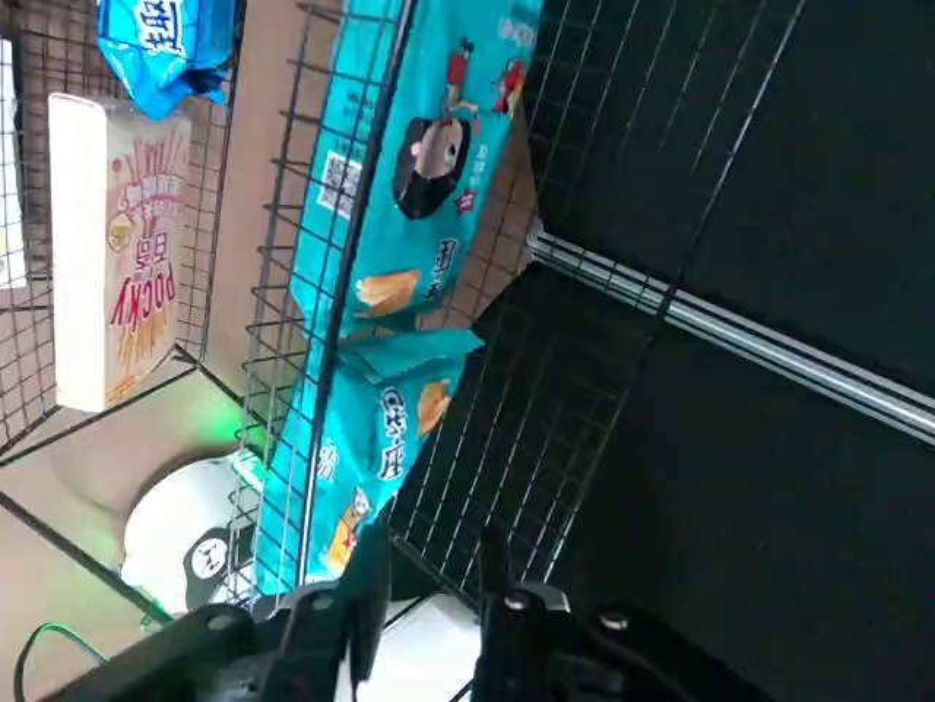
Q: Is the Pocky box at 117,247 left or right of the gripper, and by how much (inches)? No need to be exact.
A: left: 6 inches
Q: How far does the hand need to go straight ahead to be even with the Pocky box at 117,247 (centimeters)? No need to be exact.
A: about 13 centimeters
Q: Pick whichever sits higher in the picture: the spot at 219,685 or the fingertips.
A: the fingertips
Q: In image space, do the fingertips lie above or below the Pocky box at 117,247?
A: below
